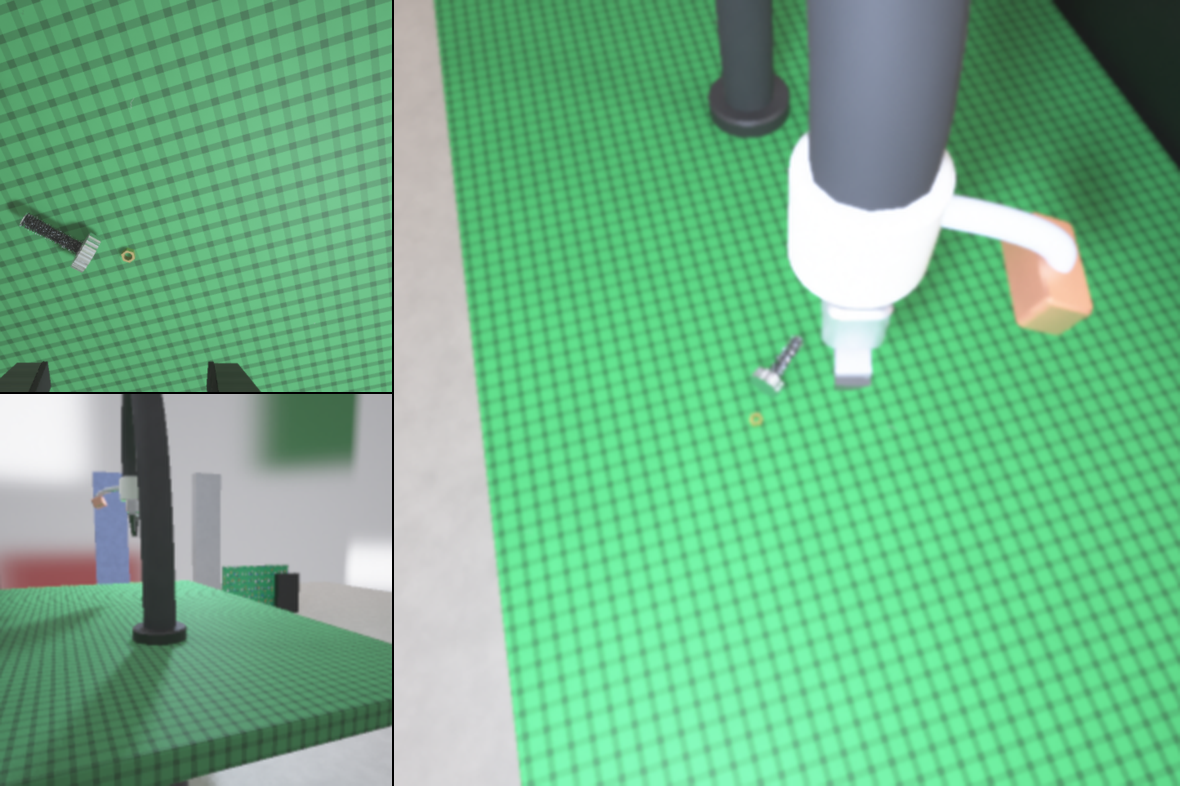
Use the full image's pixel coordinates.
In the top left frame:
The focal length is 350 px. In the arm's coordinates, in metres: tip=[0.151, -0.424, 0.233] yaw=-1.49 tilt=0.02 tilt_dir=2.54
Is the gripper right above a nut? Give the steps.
Nut: pixel (126, 257)
Going straight down, the gripper lands at: (155, 181)
Error right in the image ≈ -0.023 m
Error up in the image ≈ -0.063 m
Image right, in the arm's axes = (cos(yaw), sin(yaw)) = (cos(-1.49), sin(-1.49)) = (0.081, -0.997)
Image up, in the arm's axes = (-sin(yaw), cos(yaw)) = (0.997, 0.081)
Move = error right * image right + error up * image up = -0.023 * (0.081, -0.997) + (-0.063) * (0.997, 0.081) = (-0.065, 0.018) m
New position = tip + move = (0.151, -0.424) + (-0.065, 0.018) = (0.086, -0.406) m
Length of the move = sqrt((-0.065)^2 + 0.018^2) = 0.067 m
Lined up (within 0.02 m)? 0.067 >= 0.02, so no
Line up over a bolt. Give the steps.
Bolt: pixel (52, 233)
Going straight down, the gripper lands at: (155, 181)
Error right in the image ≈ -0.073 m
Error up in the image ≈ -0.034 m
Image right, in the arm's axes = (cos(yaw), sin(yaw)) = (cos(-1.49), sin(-1.49)) = (0.081, -0.997)
Image up, in the arm's axes = (-sin(yaw), cos(yaw)) = (0.997, 0.081)
Move = error right * image right + error up * image up = -0.073 * (0.081, -0.997) + (-0.034) * (0.997, 0.081) = (-0.040, 0.070) m
New position = tip + move = (0.151, -0.424) + (-0.040, 0.070) = (0.111, -0.354) m
Length of the move = sqrt((-0.040)^2 + 0.070^2) = 0.081 m
Lined up already (within 0.02 m)? 0.081 >= 0.02, so no
